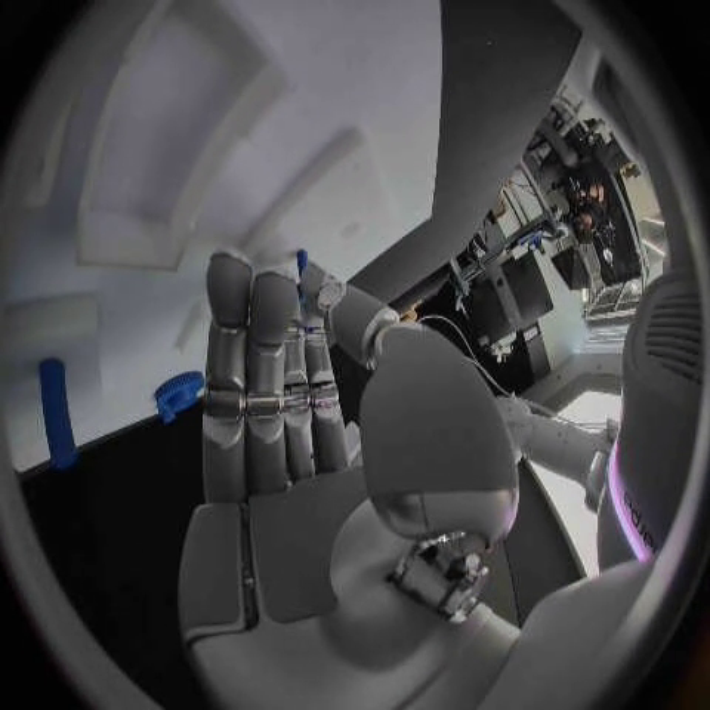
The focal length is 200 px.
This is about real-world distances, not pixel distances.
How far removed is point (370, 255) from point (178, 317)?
0.195 meters

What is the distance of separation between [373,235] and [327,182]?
94 millimetres

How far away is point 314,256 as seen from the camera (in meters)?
0.155

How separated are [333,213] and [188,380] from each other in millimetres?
198

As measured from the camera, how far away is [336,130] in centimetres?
6.9

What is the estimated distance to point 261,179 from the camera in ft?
0.232

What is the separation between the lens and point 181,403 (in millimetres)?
182

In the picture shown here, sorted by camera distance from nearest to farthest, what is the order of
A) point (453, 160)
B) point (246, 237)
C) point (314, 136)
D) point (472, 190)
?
point (314, 136), point (246, 237), point (453, 160), point (472, 190)

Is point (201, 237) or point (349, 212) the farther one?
point (349, 212)

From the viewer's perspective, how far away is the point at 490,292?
0.977m

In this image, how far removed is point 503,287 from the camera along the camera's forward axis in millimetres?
923

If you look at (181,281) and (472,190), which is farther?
(472,190)

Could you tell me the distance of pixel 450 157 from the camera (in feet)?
0.416

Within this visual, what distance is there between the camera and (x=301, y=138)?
0.064 m

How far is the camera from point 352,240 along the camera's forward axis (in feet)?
0.541

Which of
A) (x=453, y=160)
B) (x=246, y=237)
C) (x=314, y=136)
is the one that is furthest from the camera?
(x=453, y=160)

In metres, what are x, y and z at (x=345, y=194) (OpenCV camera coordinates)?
(-0.002, -0.081, 0.110)

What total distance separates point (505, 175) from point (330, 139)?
0.922 ft

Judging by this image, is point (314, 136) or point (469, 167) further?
point (469, 167)

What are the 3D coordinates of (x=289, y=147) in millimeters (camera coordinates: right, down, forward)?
(-25, -70, 65)

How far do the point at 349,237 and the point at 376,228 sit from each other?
0.030m

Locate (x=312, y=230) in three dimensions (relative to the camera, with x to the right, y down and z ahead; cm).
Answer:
(-2.4, -6.8, 12.4)

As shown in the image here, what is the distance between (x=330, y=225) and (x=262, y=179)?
0.214 feet
